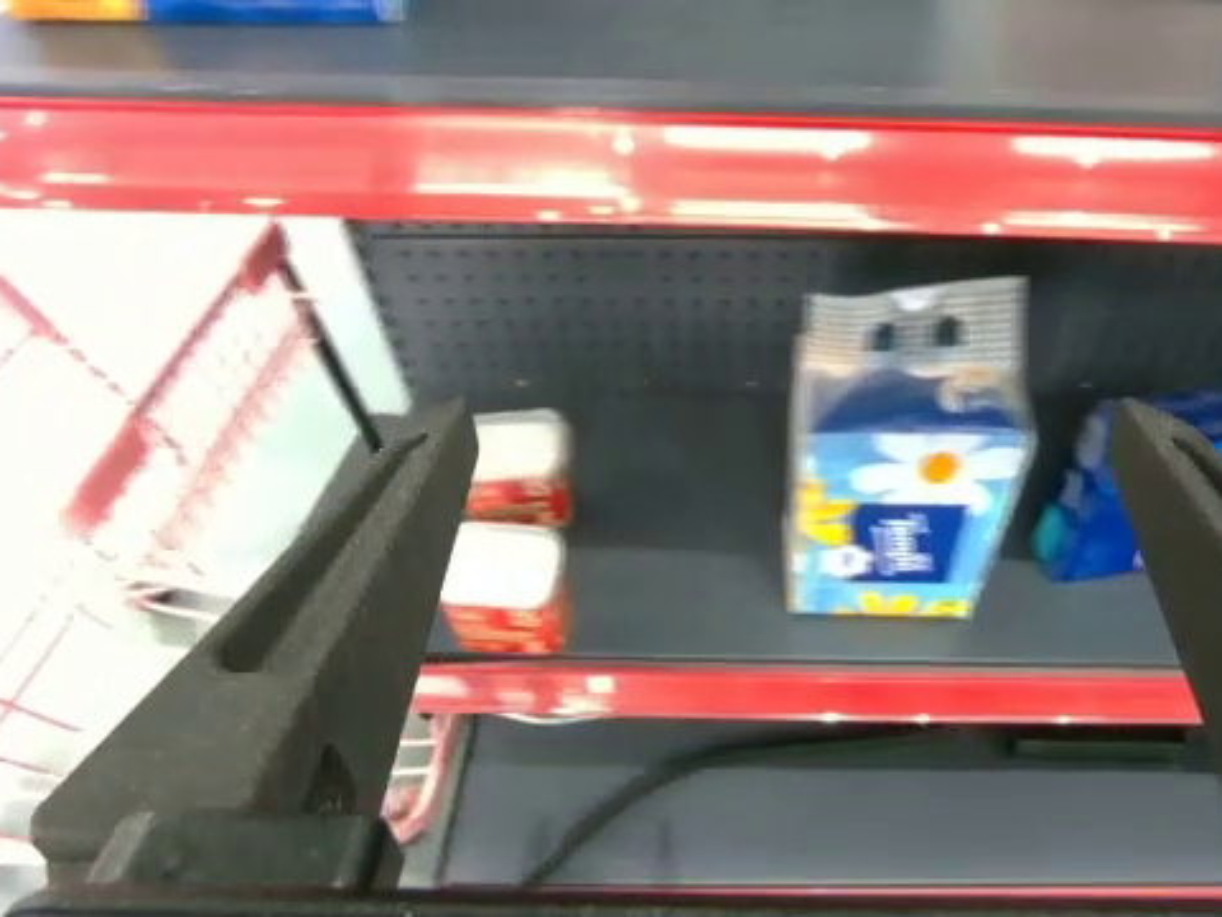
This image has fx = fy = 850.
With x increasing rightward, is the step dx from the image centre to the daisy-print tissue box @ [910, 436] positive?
yes

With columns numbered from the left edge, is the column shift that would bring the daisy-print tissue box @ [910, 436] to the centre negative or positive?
negative

